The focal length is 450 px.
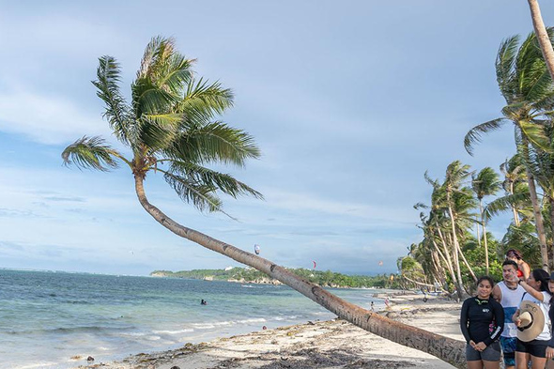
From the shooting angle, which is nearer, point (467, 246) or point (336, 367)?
point (336, 367)

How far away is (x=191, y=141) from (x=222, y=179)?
3.62 feet

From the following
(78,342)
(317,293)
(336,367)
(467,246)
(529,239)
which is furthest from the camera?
(467,246)

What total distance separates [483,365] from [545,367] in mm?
822

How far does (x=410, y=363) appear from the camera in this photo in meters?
8.67

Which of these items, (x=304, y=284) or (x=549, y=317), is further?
(x=304, y=284)

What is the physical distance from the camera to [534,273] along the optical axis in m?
5.12

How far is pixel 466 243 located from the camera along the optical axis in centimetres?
5347

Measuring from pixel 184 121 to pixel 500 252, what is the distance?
2931cm

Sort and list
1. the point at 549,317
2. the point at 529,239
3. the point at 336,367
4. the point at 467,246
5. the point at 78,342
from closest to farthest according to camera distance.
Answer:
the point at 549,317 < the point at 336,367 < the point at 78,342 < the point at 529,239 < the point at 467,246

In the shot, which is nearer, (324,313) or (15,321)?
(15,321)

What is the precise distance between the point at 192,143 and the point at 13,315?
1812 cm

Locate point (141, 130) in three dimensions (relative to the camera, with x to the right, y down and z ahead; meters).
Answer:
(-2.75, -1.08, 9.50)

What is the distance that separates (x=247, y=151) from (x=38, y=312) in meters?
20.9

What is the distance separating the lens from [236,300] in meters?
45.1

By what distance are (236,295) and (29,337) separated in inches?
1822

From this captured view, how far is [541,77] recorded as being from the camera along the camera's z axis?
16.0 metres

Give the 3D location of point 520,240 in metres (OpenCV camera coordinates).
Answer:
(16.10, 3.71, 28.80)

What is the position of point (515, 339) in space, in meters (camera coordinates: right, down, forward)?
(2.91, 1.89, 5.26)

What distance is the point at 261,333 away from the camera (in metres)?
17.7

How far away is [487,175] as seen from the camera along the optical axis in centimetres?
3053

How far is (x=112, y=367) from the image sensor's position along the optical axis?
10.8 meters

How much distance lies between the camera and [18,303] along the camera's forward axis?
30.3 meters
